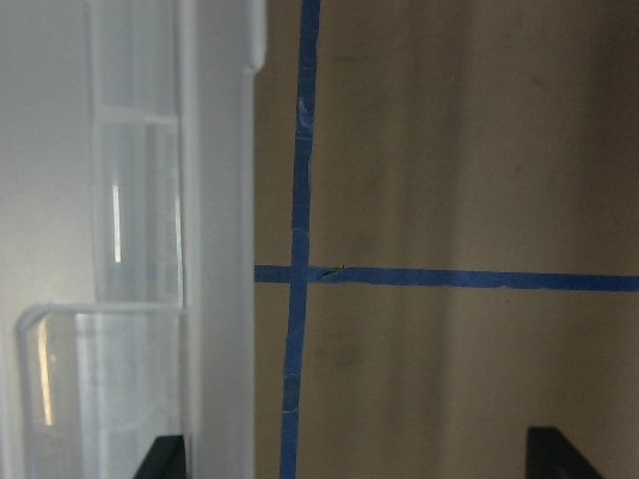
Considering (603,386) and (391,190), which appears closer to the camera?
(391,190)

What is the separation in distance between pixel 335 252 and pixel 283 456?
12.9 cm

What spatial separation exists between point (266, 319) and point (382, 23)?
174 mm

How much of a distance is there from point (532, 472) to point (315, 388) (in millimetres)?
198

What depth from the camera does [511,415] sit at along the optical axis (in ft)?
1.130

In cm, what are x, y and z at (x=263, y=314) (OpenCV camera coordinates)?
(-3.2, 4.3, 31.8)

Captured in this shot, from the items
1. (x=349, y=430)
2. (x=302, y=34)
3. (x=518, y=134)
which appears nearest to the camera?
(x=302, y=34)

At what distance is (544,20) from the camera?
0.303 meters

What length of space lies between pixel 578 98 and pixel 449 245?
108mm

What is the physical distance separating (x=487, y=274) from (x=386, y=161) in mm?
90

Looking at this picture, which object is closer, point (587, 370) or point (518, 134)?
point (518, 134)

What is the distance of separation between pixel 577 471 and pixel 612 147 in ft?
0.820

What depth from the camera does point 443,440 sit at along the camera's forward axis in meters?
0.343

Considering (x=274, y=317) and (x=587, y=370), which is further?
(x=587, y=370)

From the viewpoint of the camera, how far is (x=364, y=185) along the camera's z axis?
1.017ft

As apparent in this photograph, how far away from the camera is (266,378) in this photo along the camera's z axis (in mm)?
325

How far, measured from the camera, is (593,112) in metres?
0.315

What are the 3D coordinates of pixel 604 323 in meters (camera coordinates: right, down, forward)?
(0.173, 0.051, 0.339)

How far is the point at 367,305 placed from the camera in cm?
32.3

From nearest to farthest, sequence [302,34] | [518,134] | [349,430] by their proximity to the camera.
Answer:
[302,34] < [518,134] < [349,430]

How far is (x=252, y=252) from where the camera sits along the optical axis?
303mm

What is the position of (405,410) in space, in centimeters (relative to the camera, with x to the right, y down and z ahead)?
(5.2, 10.4, 33.7)

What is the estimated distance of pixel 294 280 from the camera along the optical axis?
1.037 feet
